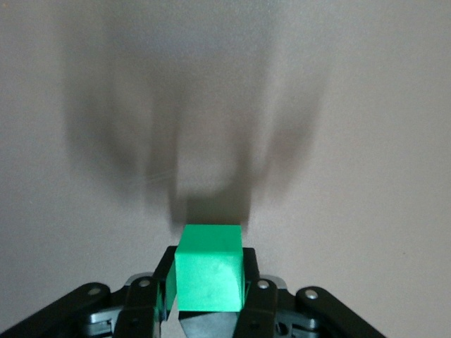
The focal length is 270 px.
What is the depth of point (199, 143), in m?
0.159
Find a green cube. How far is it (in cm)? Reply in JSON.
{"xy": [208, 253], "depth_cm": 13.1}
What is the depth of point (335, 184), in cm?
17.0
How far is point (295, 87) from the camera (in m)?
0.150
